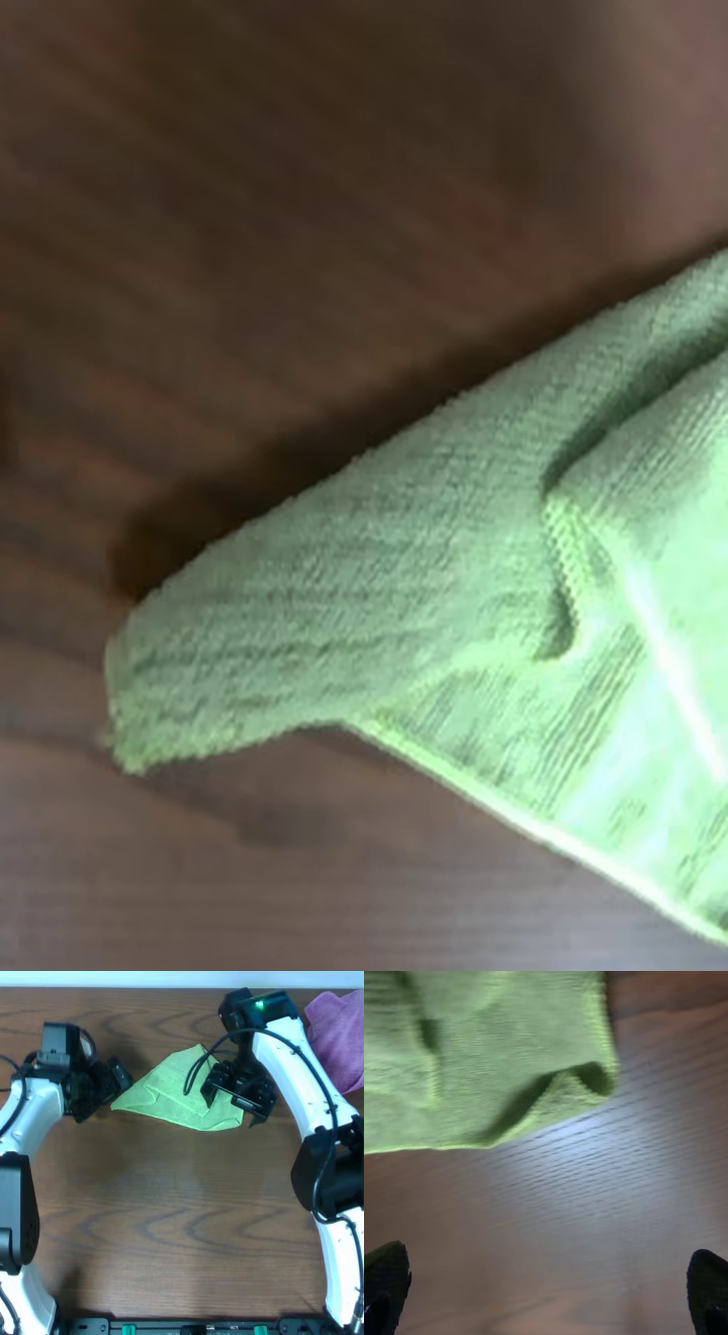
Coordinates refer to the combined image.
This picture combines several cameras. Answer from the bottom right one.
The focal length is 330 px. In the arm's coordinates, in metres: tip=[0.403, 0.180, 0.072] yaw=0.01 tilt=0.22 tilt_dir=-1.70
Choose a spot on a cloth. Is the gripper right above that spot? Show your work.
Cloth: at (408, 1062)
Going straight down, the gripper lands at: (553, 1118)
Gap right in the picture ≈ -0.057 m
Gap up in the picture ≈ 0.036 m
Picture right, in the arm's axes = (cos(yaw), sin(yaw)) = (cos(0.01), sin(0.01)) = (1.000, 0.010)
Picture up, in the arm's axes = (-sin(yaw), cos(yaw)) = (-0.010, 1.000)
Move = gap right × picture right + gap up × picture up = -0.057 × (1.000, 0.010) + 0.036 × (-0.010, 1.000) = (-0.057, 0.035) m
Goal = tip + move = (0.403, 0.180) + (-0.057, 0.035) = (0.346, 0.215) m
Distance to move = √((-0.057)² + 0.035²) = 0.067 m
Lined up (within 0.02 m)? 0.067 ≥ 0.02, so no
